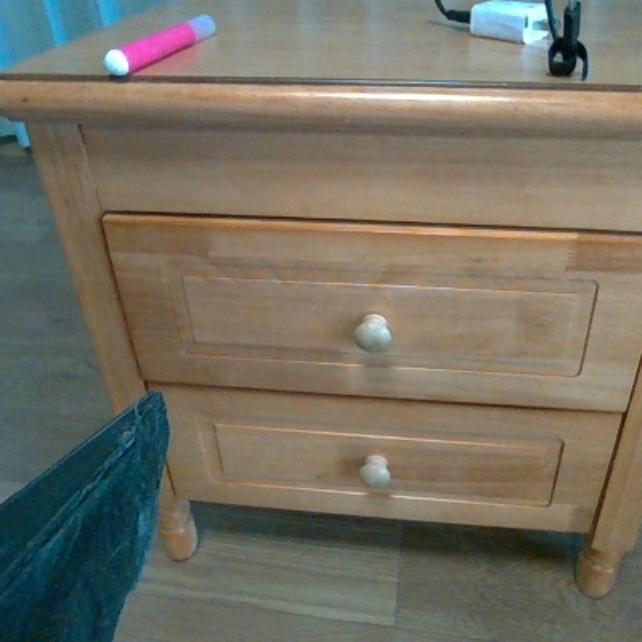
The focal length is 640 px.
(1) Tool tip moves 800 millimeters along its heading. Still short of the white charger block at (512, 21) afterwards?
Solution: No.
(2) lateral delta fingertips to the white charger block at (512, 21)
(Unit: millimeters) Tell me briefly.
Solution: About 93 millimeters right, I think.
